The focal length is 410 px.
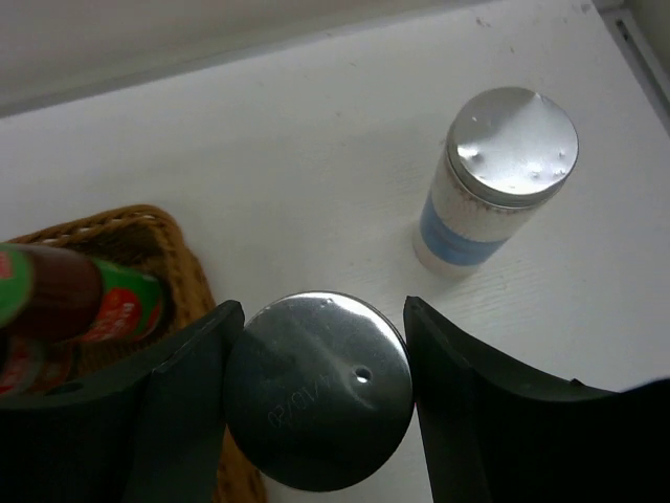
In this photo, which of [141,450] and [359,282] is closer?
[141,450]

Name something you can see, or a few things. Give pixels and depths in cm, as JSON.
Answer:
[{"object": "silver lid", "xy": [316, 402], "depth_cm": 10.4}]

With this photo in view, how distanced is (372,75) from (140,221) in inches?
9.66

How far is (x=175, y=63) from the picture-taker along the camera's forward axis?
1.355 ft

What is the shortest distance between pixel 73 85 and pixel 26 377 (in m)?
0.294

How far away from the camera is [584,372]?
0.970 feet

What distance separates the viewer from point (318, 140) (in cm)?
36.8

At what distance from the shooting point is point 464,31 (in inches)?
15.65

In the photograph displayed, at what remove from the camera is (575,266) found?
320 mm

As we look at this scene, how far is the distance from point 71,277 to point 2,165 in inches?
10.10

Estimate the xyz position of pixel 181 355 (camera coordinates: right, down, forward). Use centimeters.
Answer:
(-3.5, 2.3, 9.4)

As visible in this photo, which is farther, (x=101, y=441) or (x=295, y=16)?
(x=295, y=16)

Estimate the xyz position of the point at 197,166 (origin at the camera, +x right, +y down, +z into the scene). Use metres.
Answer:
(-0.125, -0.080, 0.367)

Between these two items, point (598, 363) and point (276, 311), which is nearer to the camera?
point (276, 311)

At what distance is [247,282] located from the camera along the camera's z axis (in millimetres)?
332

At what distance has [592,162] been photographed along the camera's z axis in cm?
34.7

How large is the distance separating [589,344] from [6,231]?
0.490m

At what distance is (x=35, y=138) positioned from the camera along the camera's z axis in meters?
0.388
